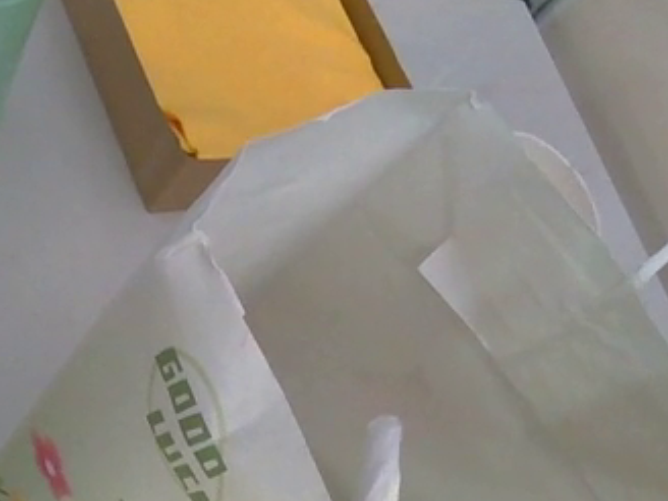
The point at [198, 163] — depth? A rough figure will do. The camera is 44 cm from the point at [198, 163].
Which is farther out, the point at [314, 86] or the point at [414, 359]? Looks like the point at [314, 86].
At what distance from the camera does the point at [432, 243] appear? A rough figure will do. Roughly 25 cm from the viewpoint.
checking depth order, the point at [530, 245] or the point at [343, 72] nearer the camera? The point at [530, 245] is closer to the camera.
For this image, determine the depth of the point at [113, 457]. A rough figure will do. It's roughly 19 cm from the lens.
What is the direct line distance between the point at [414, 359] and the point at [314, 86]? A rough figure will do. Straight line: 32 cm.
